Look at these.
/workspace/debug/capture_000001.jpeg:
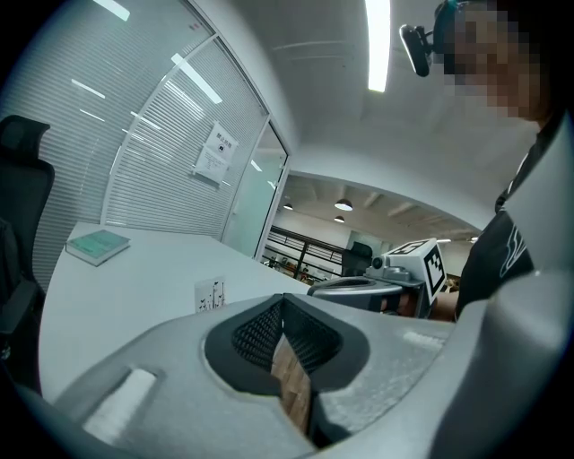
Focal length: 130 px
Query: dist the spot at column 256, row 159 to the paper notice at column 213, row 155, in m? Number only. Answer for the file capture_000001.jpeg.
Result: 0.78
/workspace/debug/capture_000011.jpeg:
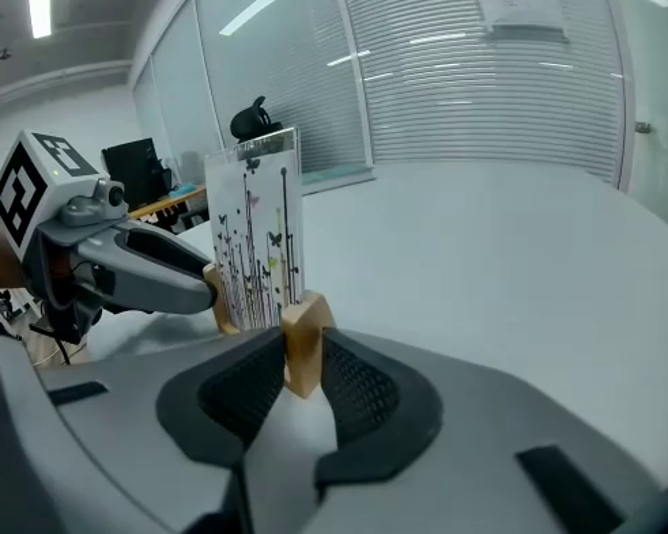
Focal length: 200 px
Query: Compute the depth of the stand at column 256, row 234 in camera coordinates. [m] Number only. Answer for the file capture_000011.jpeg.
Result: 0.11
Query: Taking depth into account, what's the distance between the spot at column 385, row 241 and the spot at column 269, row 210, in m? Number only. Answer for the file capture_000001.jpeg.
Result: 4.65
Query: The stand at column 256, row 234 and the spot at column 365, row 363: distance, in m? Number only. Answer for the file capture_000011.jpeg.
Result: 0.09
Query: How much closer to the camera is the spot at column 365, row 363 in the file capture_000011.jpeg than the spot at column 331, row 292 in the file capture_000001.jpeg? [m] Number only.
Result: 0.05
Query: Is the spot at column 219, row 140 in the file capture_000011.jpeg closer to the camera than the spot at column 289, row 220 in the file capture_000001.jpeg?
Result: yes
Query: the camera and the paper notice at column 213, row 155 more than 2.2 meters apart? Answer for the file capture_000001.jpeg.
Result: no
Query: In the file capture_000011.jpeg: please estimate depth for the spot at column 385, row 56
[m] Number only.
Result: 0.57
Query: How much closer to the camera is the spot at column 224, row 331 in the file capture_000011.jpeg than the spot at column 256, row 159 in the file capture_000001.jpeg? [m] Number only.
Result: 1.58
